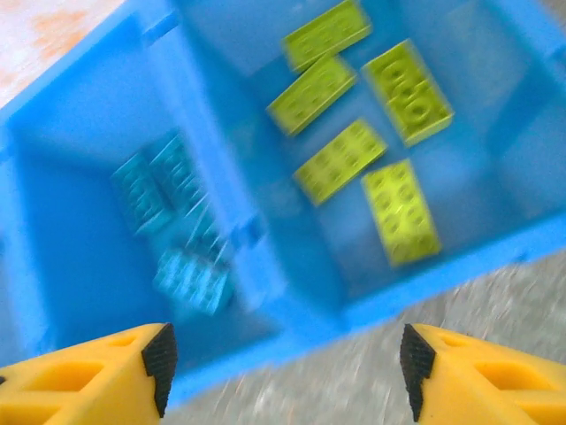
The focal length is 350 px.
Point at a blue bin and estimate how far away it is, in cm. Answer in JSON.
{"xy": [193, 68], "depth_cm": 18.9}
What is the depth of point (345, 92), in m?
0.27
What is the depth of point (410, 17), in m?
0.24
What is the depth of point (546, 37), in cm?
13.0
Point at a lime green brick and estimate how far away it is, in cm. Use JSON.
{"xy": [401, 214], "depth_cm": 22.6}
